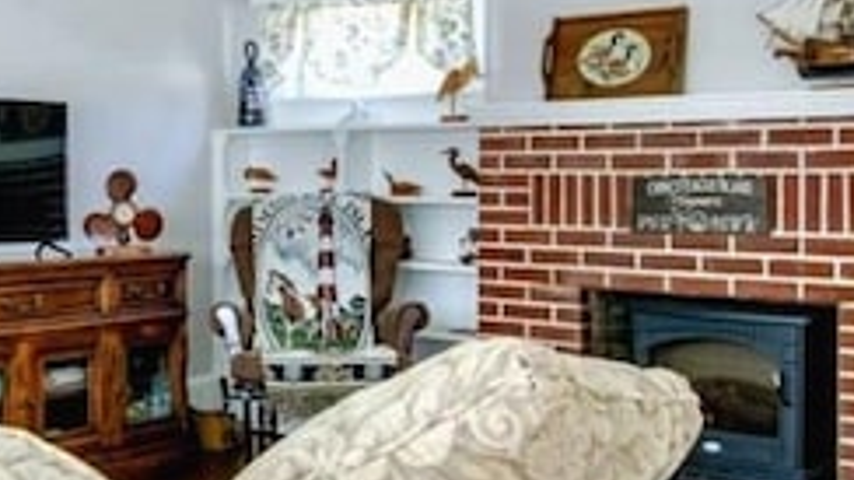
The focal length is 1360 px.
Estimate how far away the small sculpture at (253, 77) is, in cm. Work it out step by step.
Edges: (251, 38), (250, 127)
Real size ≈ 38.4 cm
Size in pixels = √((251 − 250)² + (127 − 38)²) = 89 px
Distance from the camera = focal length × real size ÷ size in pixels = 1360 × 38.4 ÷ 89 = 586.8 cm
